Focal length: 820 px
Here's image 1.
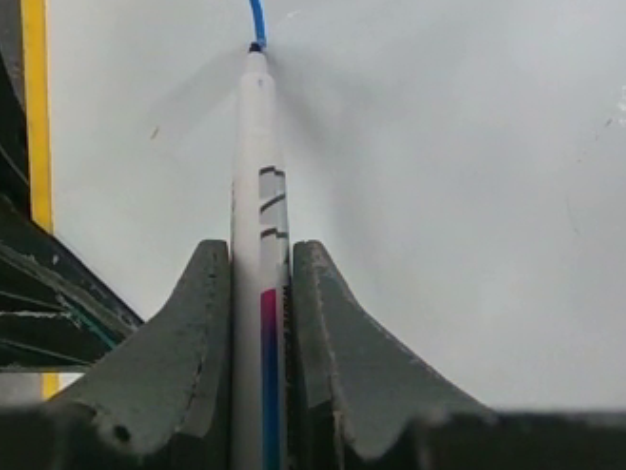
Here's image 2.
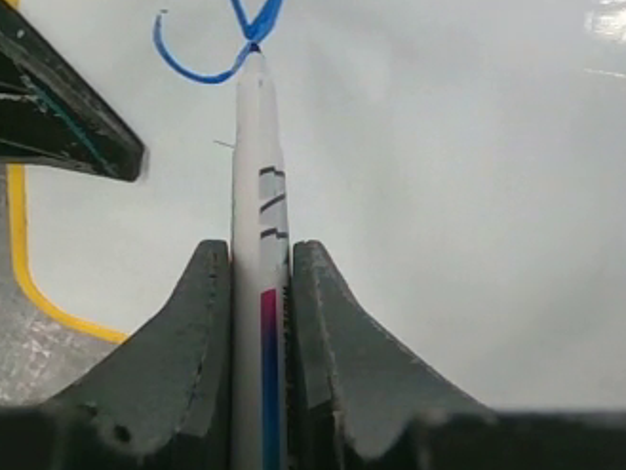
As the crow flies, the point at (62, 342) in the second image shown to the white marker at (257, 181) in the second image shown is 0.207 m.
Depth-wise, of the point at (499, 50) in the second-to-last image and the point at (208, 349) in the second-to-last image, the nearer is the point at (208, 349) in the second-to-last image.
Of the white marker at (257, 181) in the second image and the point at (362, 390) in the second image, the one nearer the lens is the point at (362, 390) in the second image.
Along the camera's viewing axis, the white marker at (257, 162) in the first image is 0.149 m out.
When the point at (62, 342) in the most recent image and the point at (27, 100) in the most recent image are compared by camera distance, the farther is the point at (62, 342) in the most recent image.
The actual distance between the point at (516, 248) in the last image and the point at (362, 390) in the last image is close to 0.162 m.
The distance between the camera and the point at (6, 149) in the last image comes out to 0.237 m.
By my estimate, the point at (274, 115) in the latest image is 0.163 m from the camera.
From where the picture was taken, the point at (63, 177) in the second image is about 0.256 m away.
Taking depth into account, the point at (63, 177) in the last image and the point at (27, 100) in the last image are 0.037 m apart.
